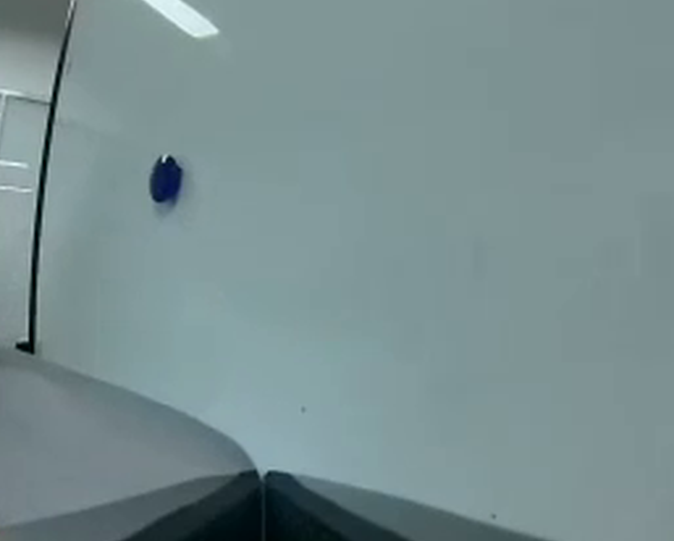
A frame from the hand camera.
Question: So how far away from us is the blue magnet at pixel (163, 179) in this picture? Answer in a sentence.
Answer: The distance between the lens and the blue magnet at pixel (163, 179) is 8.7 in.

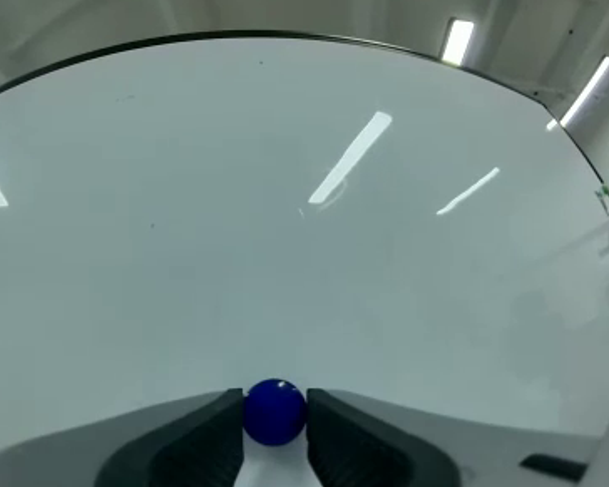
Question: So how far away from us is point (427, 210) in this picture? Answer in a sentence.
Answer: The distance between the lens and point (427, 210) is 7.4 in.

